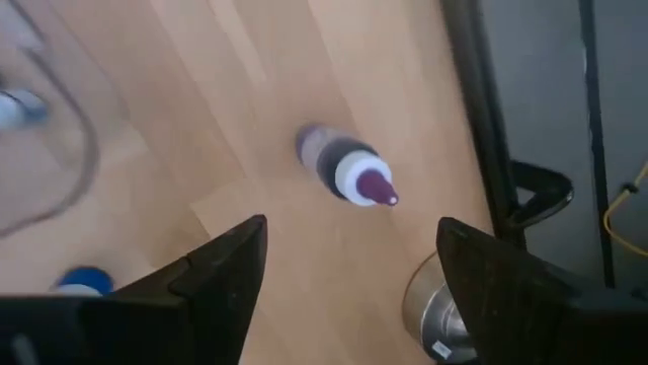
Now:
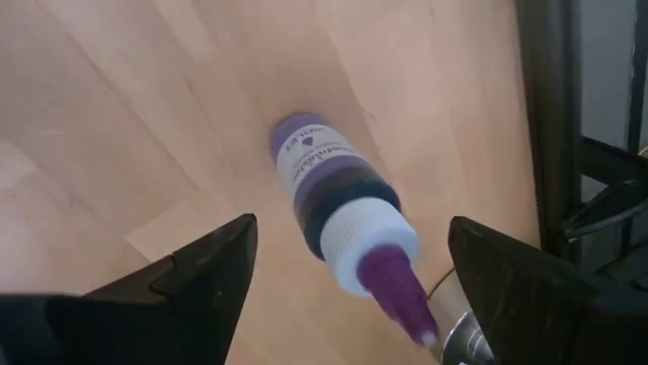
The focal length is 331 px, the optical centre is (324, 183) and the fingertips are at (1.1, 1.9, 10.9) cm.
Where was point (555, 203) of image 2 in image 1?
[501, 203]
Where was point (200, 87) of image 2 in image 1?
[256, 104]
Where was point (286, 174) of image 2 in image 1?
[308, 161]
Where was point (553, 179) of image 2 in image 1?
[495, 185]
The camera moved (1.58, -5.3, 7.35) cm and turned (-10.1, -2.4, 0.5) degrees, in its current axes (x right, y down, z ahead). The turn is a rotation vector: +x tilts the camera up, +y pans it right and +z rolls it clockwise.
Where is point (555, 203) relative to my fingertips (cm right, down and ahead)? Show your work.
In image 1: (501, 203)
Lens distortion: small
With the camera's turn undone = (501, 203) rotated by (10.1, 2.4, -0.5) degrees = (520, 143)
Parallax in y = 143 - 203 = -60 px
Pixels from centre = 143 - 183 = -40 px
Depth = (focal length * move down - pixels from centre * move ahead) / parallax = (331 * (-5.3) - (-40) * 7.35) / (-60) = (-1754.3 - (-294)) / (-60) = -1460.3 / (-60) = 24.3 cm
Right of the camera: about 17.2 cm
Down from the camera: about 1.5 cm
Offset = (right, down, depth) - fingertips = (17.2, 1.5, 24.3) - (1.1, 1.9, 10.9) = (16.1, -0.4, 13.4) cm
Between the fingers? no
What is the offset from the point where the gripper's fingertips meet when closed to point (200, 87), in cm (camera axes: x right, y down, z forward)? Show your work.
In image 1: (256, 104)
Lens distortion: small
With the camera's turn undone = (256, 104) rotated by (10.1, 2.4, -0.5) degrees = (266, 40)
Parallax in x = 266 - 200 = 66 px
Pixels from centre = 266 - 324 = -58 px
Depth = (focal length * move right - pixels from centre * move ahead) / parallax = (331 * 1.58 - (-58) * 7.35) / 66 = (522.98 - (-426.3)) / 66 = 949.28 / 66 = 14.4 cm
Right of the camera = (x - centre x) * depth / focal length = (200 - 324) * 14.4 / 331 = -5.4 cm
Down from the camera = (y - centre y) * depth / focal length = (87 - 183) * 14.4 / 331 = -4.2 cm
Offset = (right, down, depth) - fingertips = (-5.4, -4.2, 14.4) - (1.1, 1.9, 10.9) = (-6.5, -6.1, 3.5) cm
Between the fingers? no
